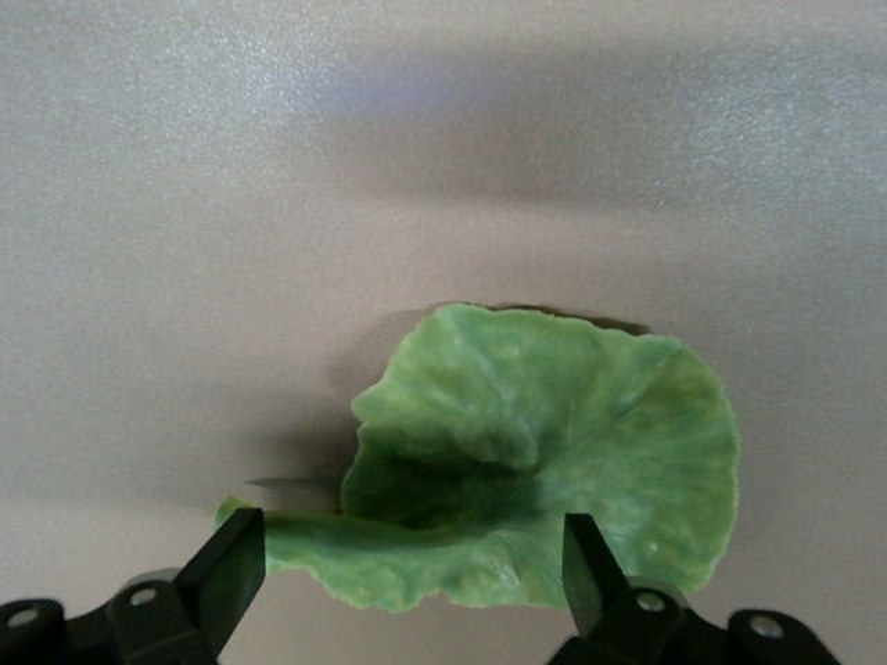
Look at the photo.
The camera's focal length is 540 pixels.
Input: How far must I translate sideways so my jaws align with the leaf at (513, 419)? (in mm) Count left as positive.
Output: -29
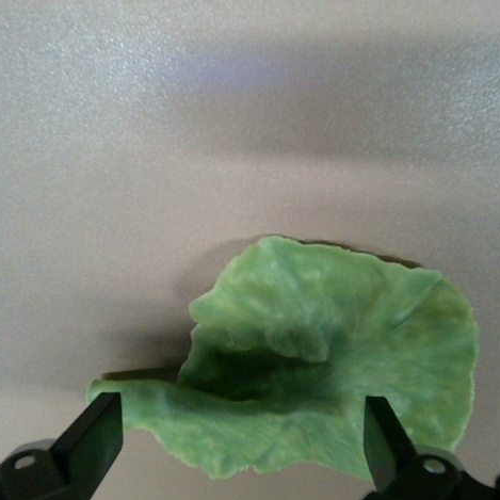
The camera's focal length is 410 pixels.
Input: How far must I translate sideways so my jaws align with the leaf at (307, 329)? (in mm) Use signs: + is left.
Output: -24
